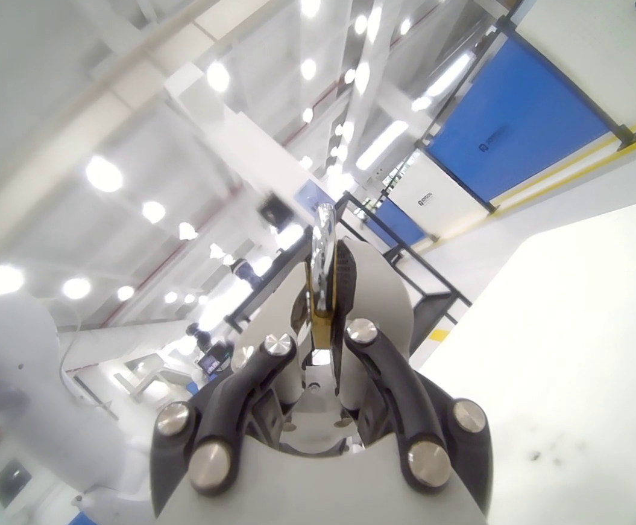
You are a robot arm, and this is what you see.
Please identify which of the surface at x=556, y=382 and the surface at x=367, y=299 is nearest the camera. the surface at x=367, y=299
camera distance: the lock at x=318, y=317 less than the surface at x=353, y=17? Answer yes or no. yes
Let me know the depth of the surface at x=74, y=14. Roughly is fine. approx. 2.3 metres
